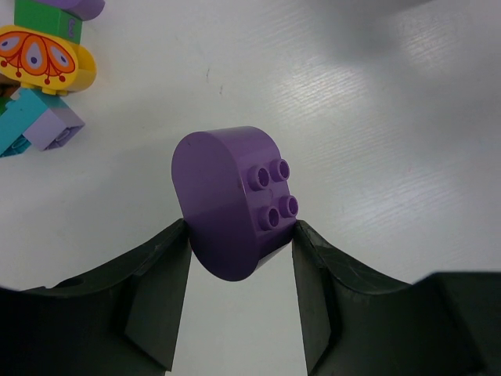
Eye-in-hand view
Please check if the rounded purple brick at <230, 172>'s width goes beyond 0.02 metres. Yes
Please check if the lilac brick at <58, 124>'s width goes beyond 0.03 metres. Yes
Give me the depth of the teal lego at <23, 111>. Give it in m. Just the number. 0.237
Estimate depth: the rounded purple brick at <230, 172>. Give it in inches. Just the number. 4.6
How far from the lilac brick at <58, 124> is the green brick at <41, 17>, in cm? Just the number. 7.6
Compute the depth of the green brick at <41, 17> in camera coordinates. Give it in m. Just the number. 0.220
